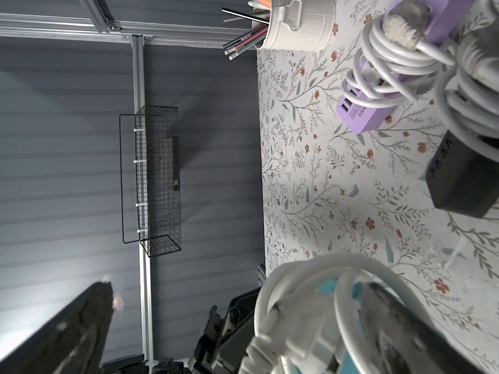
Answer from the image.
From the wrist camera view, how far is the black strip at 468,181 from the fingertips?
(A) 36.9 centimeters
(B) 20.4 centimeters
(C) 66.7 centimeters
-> (B) 20.4 centimeters
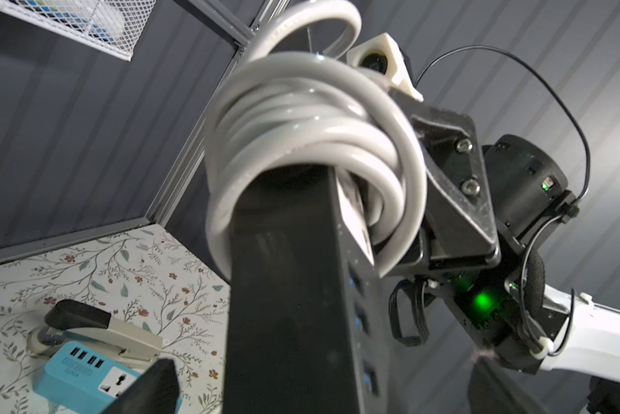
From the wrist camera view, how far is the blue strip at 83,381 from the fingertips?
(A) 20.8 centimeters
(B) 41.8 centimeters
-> (B) 41.8 centimeters
